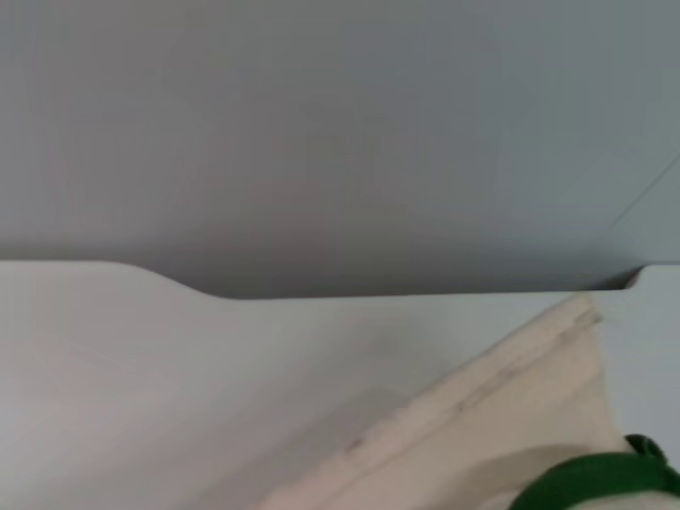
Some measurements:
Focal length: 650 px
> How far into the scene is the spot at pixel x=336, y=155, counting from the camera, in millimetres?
That's 413 millimetres.
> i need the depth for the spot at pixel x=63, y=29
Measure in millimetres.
The depth is 316 millimetres.
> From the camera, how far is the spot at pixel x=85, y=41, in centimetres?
The spot at pixel x=85, y=41 sits about 32.3 centimetres away.
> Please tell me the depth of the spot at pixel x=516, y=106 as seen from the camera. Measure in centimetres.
It's roughly 40.3 centimetres from the lens.
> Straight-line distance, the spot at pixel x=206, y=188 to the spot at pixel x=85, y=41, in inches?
Close to 4.8 inches.
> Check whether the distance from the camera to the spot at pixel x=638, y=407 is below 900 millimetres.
yep
